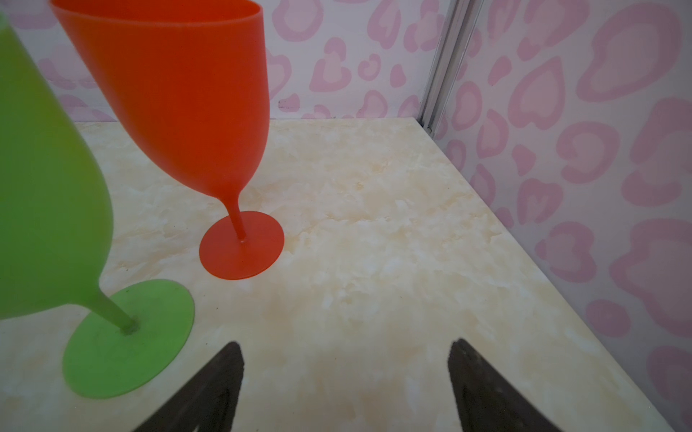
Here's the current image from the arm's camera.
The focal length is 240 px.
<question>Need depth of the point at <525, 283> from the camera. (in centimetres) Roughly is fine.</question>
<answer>About 23 centimetres</answer>
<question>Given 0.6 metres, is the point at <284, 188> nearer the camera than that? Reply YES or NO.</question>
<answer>YES</answer>
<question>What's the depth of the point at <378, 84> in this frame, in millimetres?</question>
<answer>About 430 millimetres</answer>
